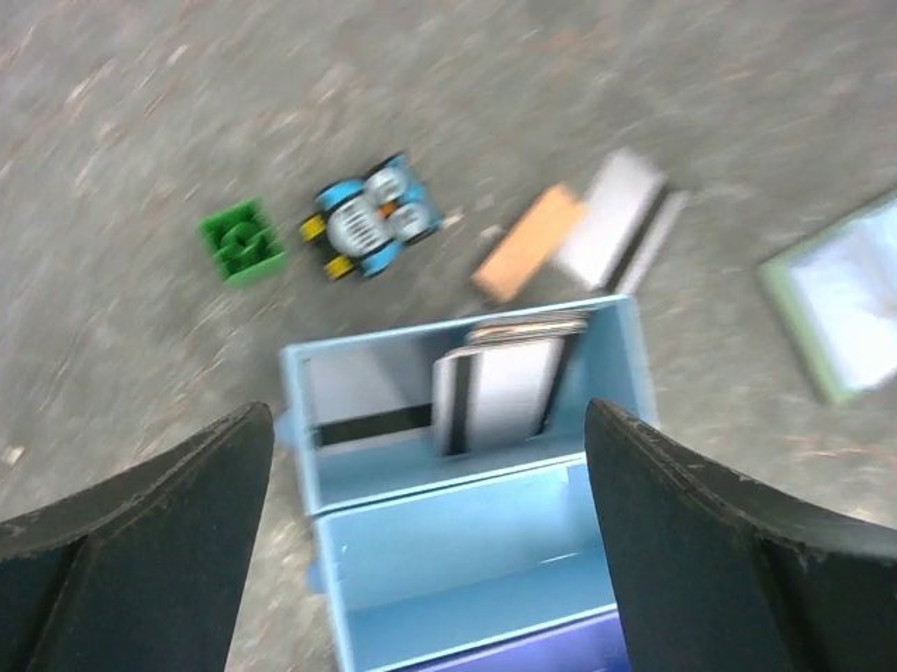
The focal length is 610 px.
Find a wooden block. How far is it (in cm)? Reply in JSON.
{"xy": [537, 234], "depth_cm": 34.5}
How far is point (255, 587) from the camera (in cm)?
32.8
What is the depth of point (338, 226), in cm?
32.4
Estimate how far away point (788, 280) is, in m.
0.384
